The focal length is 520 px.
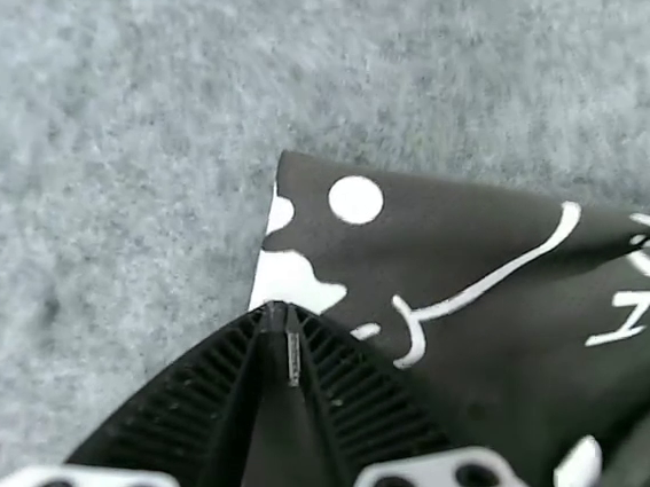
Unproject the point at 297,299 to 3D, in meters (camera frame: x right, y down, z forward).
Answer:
(-0.007, 0.014, 0.130)

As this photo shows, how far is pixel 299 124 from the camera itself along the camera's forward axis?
14.4 centimetres

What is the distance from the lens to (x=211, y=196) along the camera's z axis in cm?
14.0

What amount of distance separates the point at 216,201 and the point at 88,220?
0.033 meters

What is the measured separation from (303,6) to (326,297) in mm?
80

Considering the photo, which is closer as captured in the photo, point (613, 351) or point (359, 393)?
point (359, 393)

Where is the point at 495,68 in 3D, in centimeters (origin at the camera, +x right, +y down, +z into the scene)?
(5.0, -5.1, 15.4)

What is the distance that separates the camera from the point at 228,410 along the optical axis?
0.308 ft

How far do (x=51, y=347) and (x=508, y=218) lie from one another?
0.402 ft

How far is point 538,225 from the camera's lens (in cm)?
13.7

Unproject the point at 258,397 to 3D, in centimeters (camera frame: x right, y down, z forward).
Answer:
(-1.5, 3.5, 12.0)

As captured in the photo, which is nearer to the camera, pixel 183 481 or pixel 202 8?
pixel 183 481

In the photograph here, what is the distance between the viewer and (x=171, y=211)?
13.8cm

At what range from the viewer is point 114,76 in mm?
134

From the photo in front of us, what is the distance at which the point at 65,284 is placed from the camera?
0.439 feet

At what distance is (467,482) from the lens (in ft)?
0.263

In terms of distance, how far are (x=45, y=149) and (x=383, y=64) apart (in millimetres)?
94

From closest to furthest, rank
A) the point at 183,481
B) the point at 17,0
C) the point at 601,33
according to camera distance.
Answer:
1. the point at 183,481
2. the point at 17,0
3. the point at 601,33

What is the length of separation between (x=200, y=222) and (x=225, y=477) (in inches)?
2.68

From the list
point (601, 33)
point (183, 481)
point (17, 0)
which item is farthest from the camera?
point (601, 33)

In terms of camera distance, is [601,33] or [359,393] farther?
[601,33]

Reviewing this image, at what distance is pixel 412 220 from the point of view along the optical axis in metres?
0.130

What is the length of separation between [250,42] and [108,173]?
52mm
